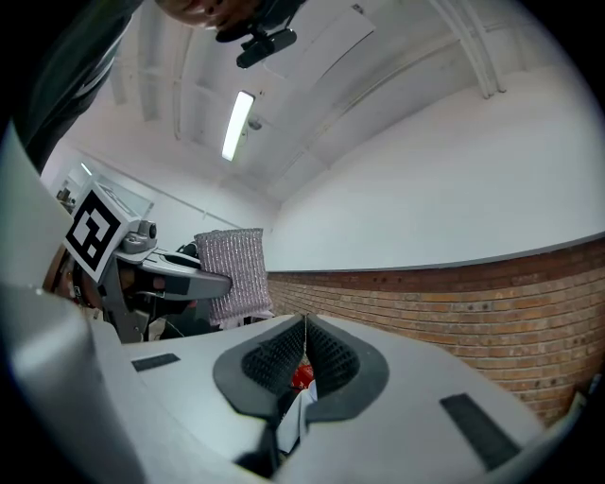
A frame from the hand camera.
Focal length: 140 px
**Question:** I'm wondering how far point (x=360, y=179) is from the scrubber @ (x=233, y=273).
A. 3 feet
B. 5 feet
C. 2 feet
**Answer:** B.

**Question:** I'm wondering how far point (x=290, y=257) is from point (x=255, y=121). Roughly is fine.
**Answer:** 6 feet.

**Question:** I'm wondering how far point (x=437, y=249) is from point (x=431, y=199).
A. 3 feet
B. 1 foot
C. 2 feet
**Answer:** B.

**Question:** I'm wondering how far point (x=288, y=201) is from point (x=392, y=191).
A. 8 feet
B. 4 feet
**Answer:** A.

**Question:** Depth of point (x=437, y=249) from the viewer?
A. 2 feet
B. 1 foot
**Answer:** A.

**Question:** Quick one: depth of point (x=360, y=179)?
A. 5 feet
B. 3 feet
C. 16 feet
D. 9 feet
**Answer:** A.

**Question:** Which sits in front relative to the camera, the scrubber @ (x=233, y=273) or point (x=290, y=257)?
A. the scrubber @ (x=233, y=273)
B. point (x=290, y=257)
**Answer:** A.

**Question:** Is point (x=255, y=121) out past 2 feet from the camera?
A. Yes
B. No
**Answer:** A.

